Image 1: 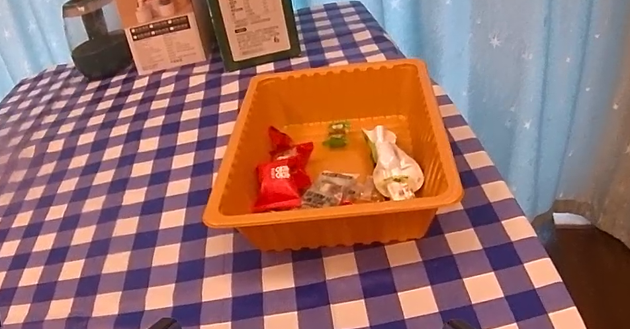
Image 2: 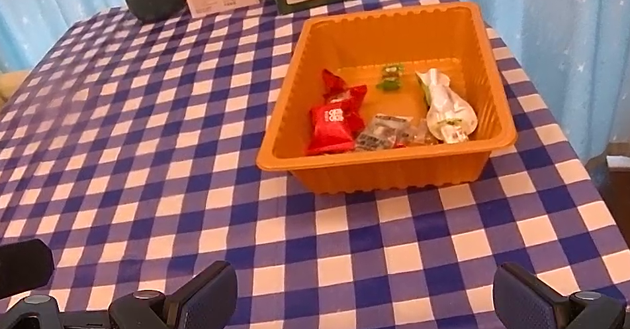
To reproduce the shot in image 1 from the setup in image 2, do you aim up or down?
up
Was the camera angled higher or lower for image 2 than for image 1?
lower
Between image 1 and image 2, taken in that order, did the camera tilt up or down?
down
